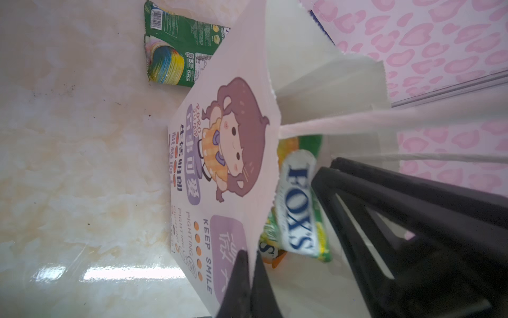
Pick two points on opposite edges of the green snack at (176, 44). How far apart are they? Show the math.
Real size ≈ 12.5 cm
Endpoints: (164, 83), (186, 17)
Apparent size = √((186 − 164)² + (83 − 17)²) = 70 px
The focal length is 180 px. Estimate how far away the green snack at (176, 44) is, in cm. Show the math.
Depth = focal length × real size / apparent size = 180 × 12.5 / 70 = 32.1 cm
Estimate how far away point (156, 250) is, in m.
0.282
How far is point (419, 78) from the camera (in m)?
0.649
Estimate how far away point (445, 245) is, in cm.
6.5
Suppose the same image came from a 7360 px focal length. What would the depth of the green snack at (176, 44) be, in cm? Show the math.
Depth = focal length × real size / apparent size = 7360 × 12.5 / 70 = 1314.3 cm
